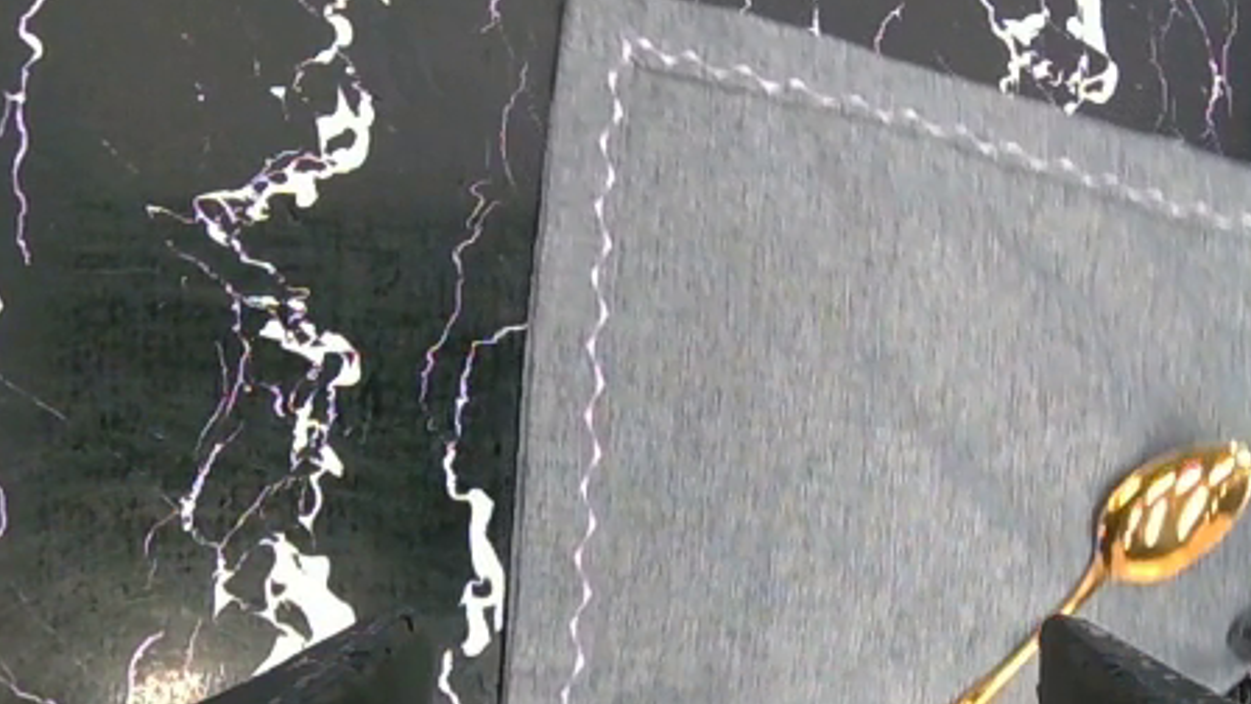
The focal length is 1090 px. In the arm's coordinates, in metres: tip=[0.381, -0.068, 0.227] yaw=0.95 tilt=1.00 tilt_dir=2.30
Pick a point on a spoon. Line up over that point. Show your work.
Spoon: pixel (1171, 512)
Spot straight below the gripper: (528, 615)
Error right in the picture ~ 0.241 m
Error up in the picture ~ 0.042 m
Picture right, in the arm's axes = (cos(yaw), sin(yaw)) = (cos(0.95), sin(0.95)) = (0.582, 0.813)
Picture up, in the arm's axes = (-sin(yaw), cos(yaw)) = (-0.813, 0.582)
Move = error right * picture right + error up * picture up = 0.241 * (0.582, 0.813) + 0.042 * (-0.813, 0.582) = (0.106, 0.220) m
New position = tip + move = (0.381, -0.068) + (0.106, 0.220) = (0.487, 0.152) m
Length of the move = sqrt(0.106**2 + 0.220**2) = 0.244 m
Already lined up (within 0.02 m)? 0.244 >= 0.02, so no
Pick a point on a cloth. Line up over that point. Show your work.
Cloth: pixel (872, 311)
Spot straight below the gripper: (528, 615)
Error right in the picture ~ 0.119 m
Error up in the picture ~ 0.111 m
Picture right, in the arm's axes = (cos(yaw), sin(yaw)) = (cos(0.95), sin(0.95)) = (0.582, 0.813)
Picture up, in the arm's axes = (-sin(yaw), cos(yaw)) = (-0.813, 0.582)
Move = error right * picture right + error up * picture up = 0.119 * (0.582, 0.813) + 0.111 * (-0.813, 0.582) = (-0.021, 0.161) m
New position = tip + move = (0.381, -0.068) + (-0.021, 0.161) = (0.360, 0.093) m
Length of the move = sqrt((-0.021)**2 + 0.161**2) = 0.162 m
Already lined up (within 0.02 m)? 0.162 >= 0.02, so no
